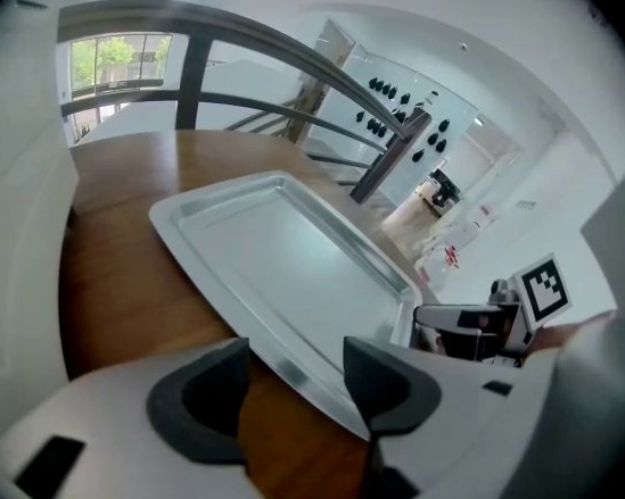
Guess how far pixel (376, 241) is from the lens. In inches, please. -> About 12.3 inches
Work out which of pixel (387, 229) and pixel (351, 322) is closer to the camera. -> Pixel (351, 322)
Distance of pixel (332, 400) from camera < 1.6 inches? Return a boolean. -> False
Looking at this photo, what's the depth of pixel (199, 322)? In inches, please. -> About 4.2 inches
Need depth of pixel (353, 243) from the camera. In inches, please. -> About 10.0 inches
How far is pixel (327, 180) from me, looking through this camera? In inches, please. -> About 14.9 inches
